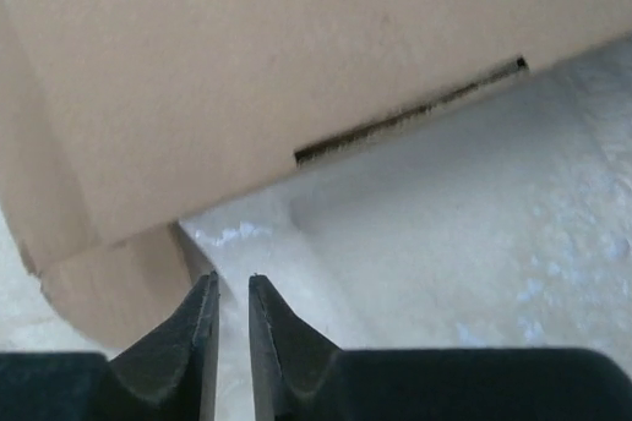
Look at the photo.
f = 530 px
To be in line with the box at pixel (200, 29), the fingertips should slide 0.9 centimeters left.
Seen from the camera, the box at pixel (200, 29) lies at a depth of 14.1 centimeters.
